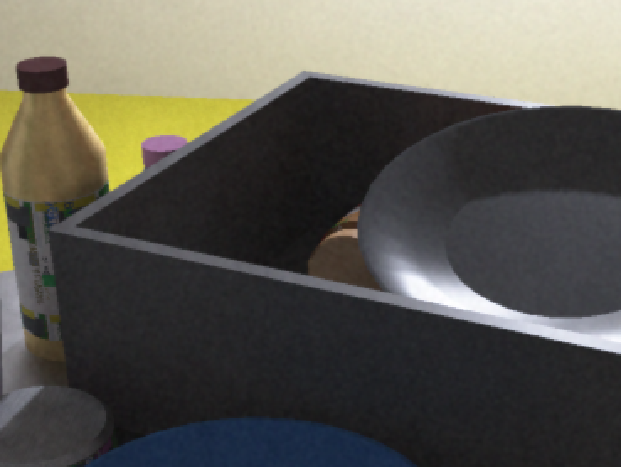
<question>What's the as-the-crow-flies distance from the plate seen at (573, 223) to the can seen at (31, 445)?</question>
<answer>32.6 centimetres</answer>
<question>what depth is the bottle seen at (46, 189) at</question>
<answer>80.9 centimetres</answer>
<question>How far is the plate seen at (573, 223) from me, looking through this camera?</question>
<answer>77.5 centimetres</answer>
<question>which one is more distant the spot at pixel (281, 230) or the can seen at (31, 445)</question>
<answer>the spot at pixel (281, 230)</answer>
<question>between the spot at pixel (364, 172) and the spot at pixel (167, 311) which is further from camera</question>
<answer>the spot at pixel (364, 172)</answer>
<question>Of the spot at pixel (355, 277) and the spot at pixel (293, 275), which sits deeper in the scene?</question>
<answer>the spot at pixel (355, 277)</answer>
<question>Estimate the distance that separates the spot at pixel (337, 327) and the spot at pixel (167, 311).</question>
<answer>10.4 centimetres</answer>
